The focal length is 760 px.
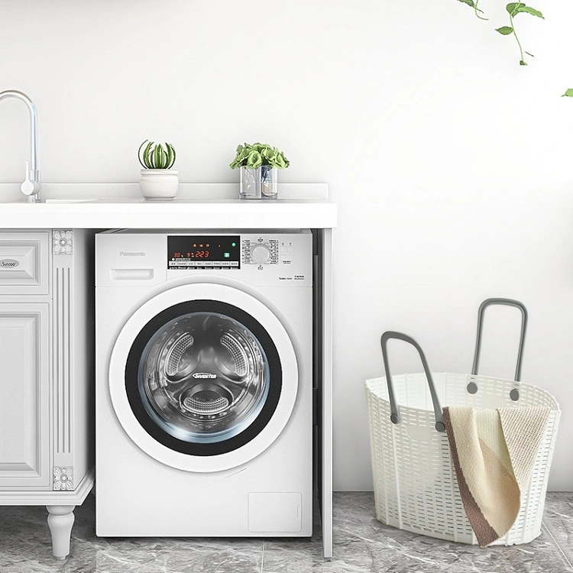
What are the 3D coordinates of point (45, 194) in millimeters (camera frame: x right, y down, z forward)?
(-818, -313, 2566)

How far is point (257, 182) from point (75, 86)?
72cm

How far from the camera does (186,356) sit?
2.09 meters

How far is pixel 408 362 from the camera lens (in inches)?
103

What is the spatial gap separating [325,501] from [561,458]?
1.03 meters

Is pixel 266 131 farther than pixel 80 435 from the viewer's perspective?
Yes

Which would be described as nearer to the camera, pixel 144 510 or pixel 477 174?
pixel 144 510

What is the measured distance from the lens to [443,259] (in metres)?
2.59

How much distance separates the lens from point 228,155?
257 cm

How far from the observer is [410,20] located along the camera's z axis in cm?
251

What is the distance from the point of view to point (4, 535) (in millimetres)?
2221

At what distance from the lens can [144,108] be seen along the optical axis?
2.56 meters

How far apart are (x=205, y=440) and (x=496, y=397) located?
982mm

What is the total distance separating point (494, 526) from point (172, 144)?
157 centimetres

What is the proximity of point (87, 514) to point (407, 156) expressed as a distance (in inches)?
61.4

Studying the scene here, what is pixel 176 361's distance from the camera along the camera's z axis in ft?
6.85

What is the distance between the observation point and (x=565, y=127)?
2.54 meters

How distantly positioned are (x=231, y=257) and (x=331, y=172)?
674 millimetres

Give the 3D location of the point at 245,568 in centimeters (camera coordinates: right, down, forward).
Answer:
(-11, 75, 200)

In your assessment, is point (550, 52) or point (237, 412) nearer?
point (237, 412)

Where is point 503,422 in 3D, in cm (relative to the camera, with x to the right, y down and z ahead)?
(59, 37, 205)
